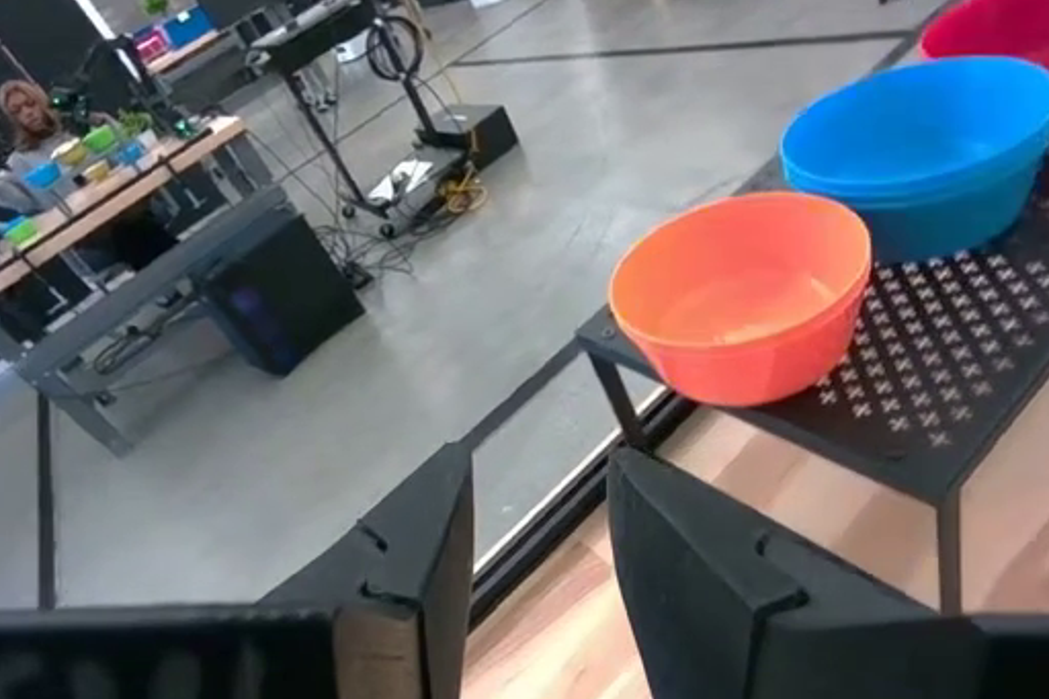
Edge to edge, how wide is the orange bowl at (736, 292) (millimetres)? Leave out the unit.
113
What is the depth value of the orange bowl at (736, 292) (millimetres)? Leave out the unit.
362
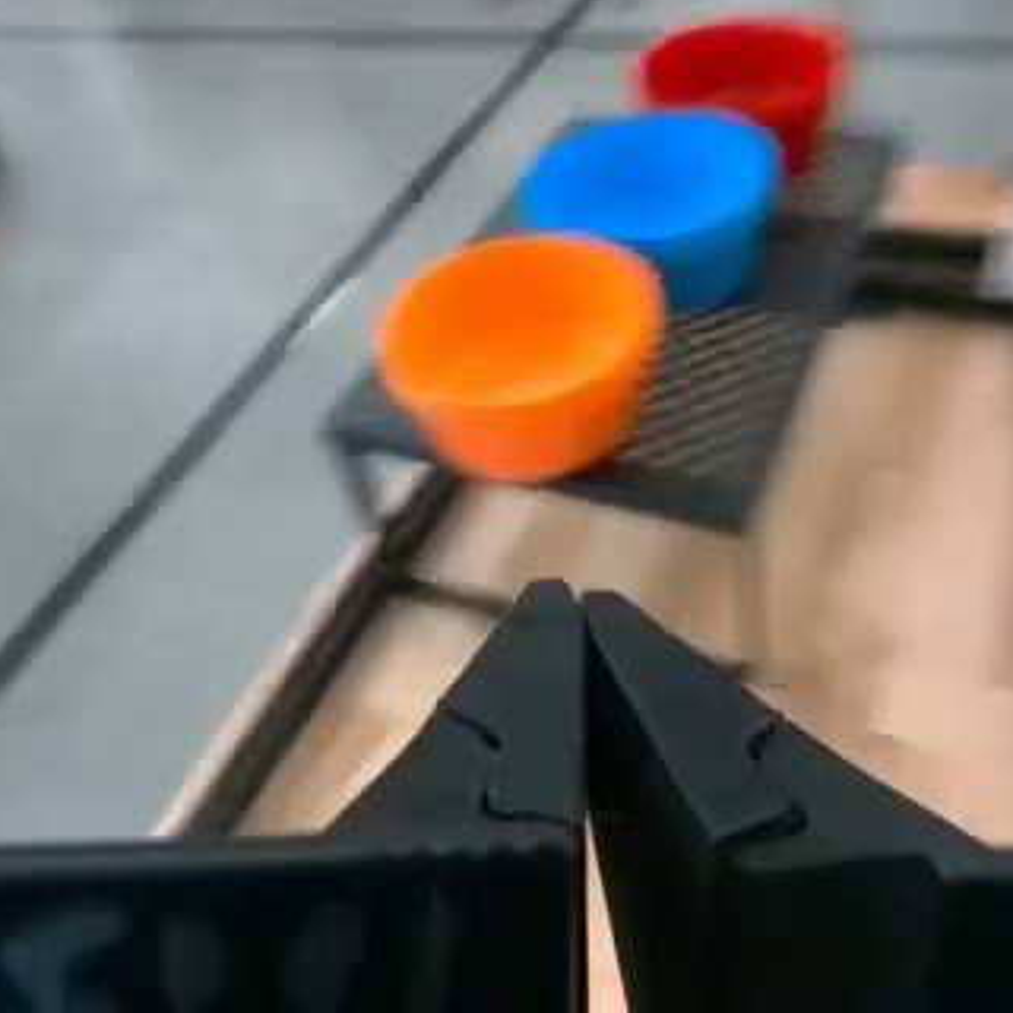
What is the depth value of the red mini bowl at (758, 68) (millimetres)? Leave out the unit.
627
